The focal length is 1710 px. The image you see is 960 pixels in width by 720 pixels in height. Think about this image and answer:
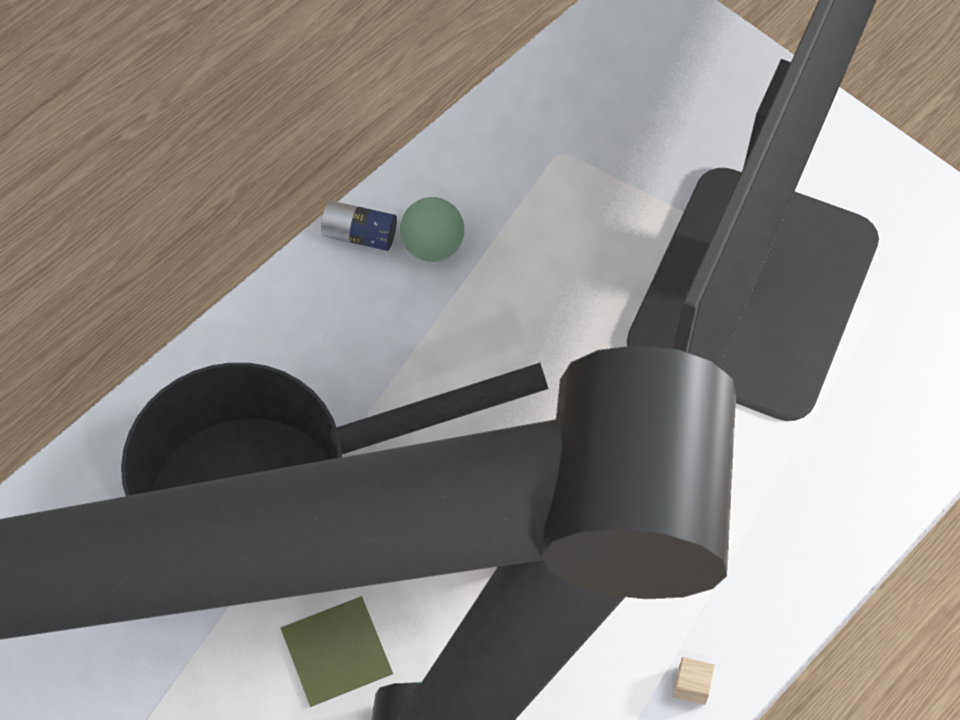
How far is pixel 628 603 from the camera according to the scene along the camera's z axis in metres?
1.365

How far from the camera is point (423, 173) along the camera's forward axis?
1.560m

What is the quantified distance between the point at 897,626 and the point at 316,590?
140.8 cm

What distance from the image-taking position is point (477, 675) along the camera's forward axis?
34.68 inches

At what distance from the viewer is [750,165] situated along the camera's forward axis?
1.018 metres

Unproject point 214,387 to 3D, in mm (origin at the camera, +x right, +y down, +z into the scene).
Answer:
(-215, 22, 1383)

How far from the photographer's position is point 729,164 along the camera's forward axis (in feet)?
5.134

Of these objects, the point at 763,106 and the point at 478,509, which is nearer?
the point at 478,509

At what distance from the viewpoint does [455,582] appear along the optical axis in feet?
4.505

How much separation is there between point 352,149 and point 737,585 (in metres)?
1.136

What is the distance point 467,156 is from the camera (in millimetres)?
1569

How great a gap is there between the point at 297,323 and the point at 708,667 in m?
0.462

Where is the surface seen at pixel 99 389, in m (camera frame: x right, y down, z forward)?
(-0.481, 0.037, 2.162)

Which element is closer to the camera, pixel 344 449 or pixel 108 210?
pixel 344 449

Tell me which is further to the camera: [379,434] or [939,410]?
[939,410]

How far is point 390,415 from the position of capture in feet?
4.361

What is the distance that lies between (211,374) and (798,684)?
0.924 m
